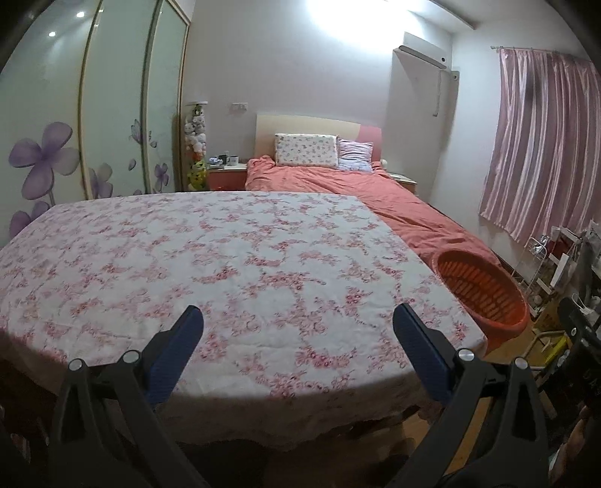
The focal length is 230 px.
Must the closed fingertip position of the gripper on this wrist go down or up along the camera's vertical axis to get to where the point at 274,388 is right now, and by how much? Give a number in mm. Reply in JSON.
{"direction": "down", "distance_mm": 98}

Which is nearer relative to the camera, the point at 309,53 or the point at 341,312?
the point at 341,312

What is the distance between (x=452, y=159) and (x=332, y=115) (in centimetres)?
182.5

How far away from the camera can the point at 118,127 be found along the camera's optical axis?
1000 mm

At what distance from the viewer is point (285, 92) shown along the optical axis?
2140mm

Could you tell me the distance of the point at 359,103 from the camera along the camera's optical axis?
2319 mm

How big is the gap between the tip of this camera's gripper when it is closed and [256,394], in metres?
0.119

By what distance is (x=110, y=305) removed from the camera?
229 mm

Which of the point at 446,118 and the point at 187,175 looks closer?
the point at 187,175

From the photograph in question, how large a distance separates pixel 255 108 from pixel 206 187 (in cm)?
102.0

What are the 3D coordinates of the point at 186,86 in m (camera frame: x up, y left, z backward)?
(1.751, 1.254, -1.868)

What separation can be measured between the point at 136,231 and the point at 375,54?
10.120 ft

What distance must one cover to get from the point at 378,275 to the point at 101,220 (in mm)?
658

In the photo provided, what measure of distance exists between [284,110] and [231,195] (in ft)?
6.902

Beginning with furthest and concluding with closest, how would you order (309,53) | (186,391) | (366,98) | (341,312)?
(366,98) → (309,53) → (341,312) → (186,391)

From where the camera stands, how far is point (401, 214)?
1.401m

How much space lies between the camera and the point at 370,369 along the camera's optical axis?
0.695ft

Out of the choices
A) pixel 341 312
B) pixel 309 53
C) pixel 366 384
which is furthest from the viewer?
pixel 309 53

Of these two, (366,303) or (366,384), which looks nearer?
(366,384)

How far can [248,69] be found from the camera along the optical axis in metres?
1.927

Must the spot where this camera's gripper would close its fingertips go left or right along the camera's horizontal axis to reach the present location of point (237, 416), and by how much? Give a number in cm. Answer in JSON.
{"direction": "left", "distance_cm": 6.0}

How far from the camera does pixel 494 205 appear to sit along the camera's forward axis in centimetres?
196.4

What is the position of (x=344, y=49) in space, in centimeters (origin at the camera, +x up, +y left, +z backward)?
(229.5, -51.7, -194.1)

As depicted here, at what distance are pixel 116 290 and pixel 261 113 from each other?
248.7cm

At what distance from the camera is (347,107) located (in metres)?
2.331

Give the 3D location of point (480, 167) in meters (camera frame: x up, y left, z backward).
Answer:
(0.997, -2.280, -2.137)

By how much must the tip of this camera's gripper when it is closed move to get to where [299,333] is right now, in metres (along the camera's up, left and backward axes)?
(-0.064, 0.001, -0.120)
